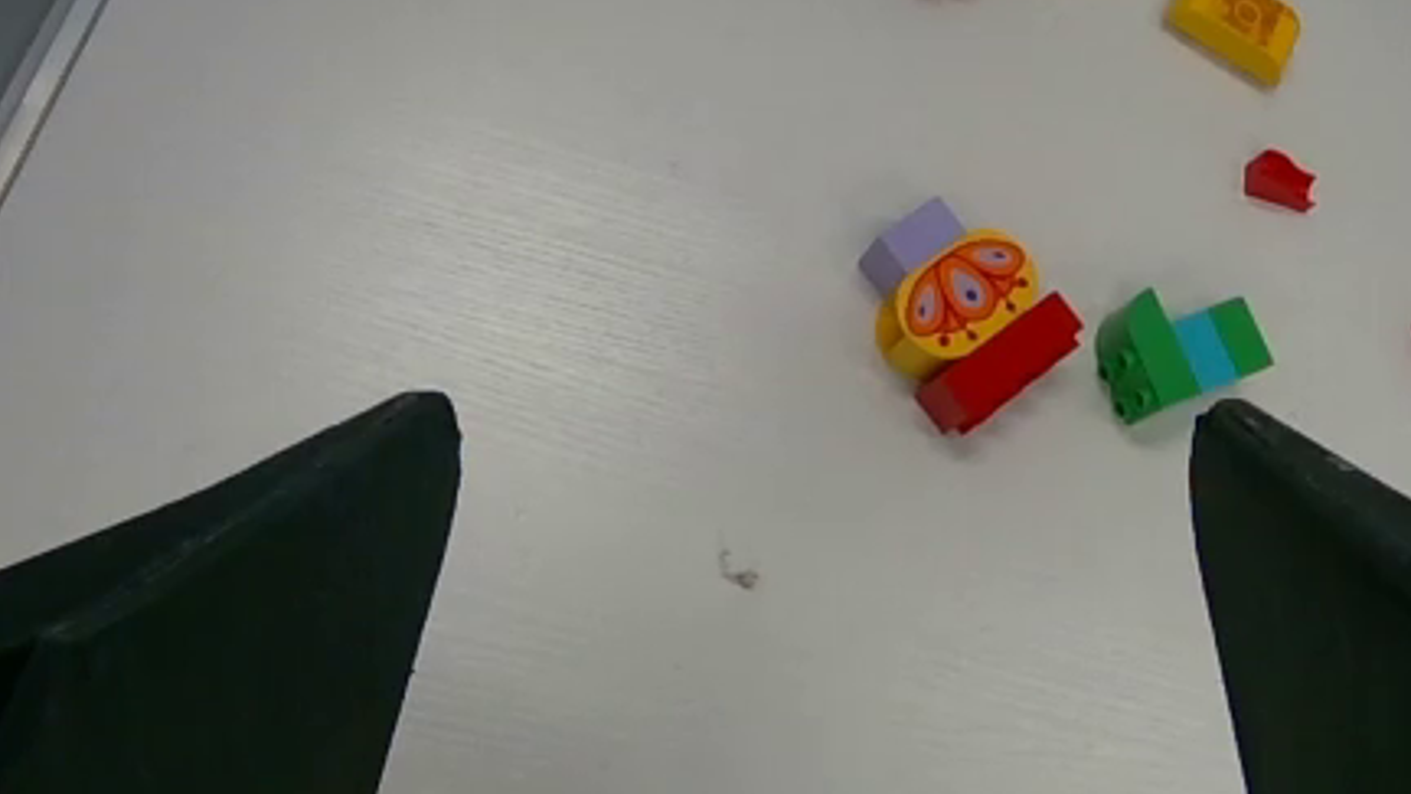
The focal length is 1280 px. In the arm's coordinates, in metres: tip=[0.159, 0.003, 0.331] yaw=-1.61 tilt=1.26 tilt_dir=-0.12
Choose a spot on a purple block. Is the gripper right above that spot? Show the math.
Purple block: pixel (929, 230)
Going straight down, the gripper lands at: (595, 649)
Offset right in the image ≈ 0.112 m
Offset up in the image ≈ 0.158 m
Image right, in the arm's axes = (cos(yaw), sin(yaw)) = (cos(-1.61), sin(-1.61)) = (-0.039, -0.999)
Image up, in the arm's axes = (-sin(yaw), cos(yaw)) = (0.999, -0.039)
Move = offset right · image right + offset up · image up = 0.112 · (-0.039, -0.999) + 0.158 · (0.999, -0.039) = (0.153, -0.118) m
Goal = tip + move = (0.159, 0.003) + (0.153, -0.118) = (0.312, -0.115) m
Distance to move = √(0.153² + (-0.118)²) = 0.193 m
Lined up (within 0.02 m)? 0.193 ≥ 0.02, so no
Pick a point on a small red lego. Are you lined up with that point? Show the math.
Small red lego: pixel (981, 383)
Going straight down, the gripper lands at: (595, 649)
Offset right in the image ≈ 0.132 m
Offset up in the image ≈ 0.098 m
Image right, in the arm's axes = (cos(yaw), sin(yaw)) = (cos(-1.61), sin(-1.61)) = (-0.039, -0.999)
Image up, in the arm's axes = (-sin(yaw), cos(yaw)) = (0.999, -0.039)
Move = offset right · image right + offset up · image up = 0.132 · (-0.039, -0.999) + 0.098 · (0.999, -0.039) = (0.093, -0.136) m
Goal = tip + move = (0.159, 0.003) + (0.093, -0.136) = (0.252, -0.133) m
Distance to move = √(0.093² + (-0.136)²) = 0.165 m
Lined up (within 0.02 m)? 0.165 ≥ 0.02, so no
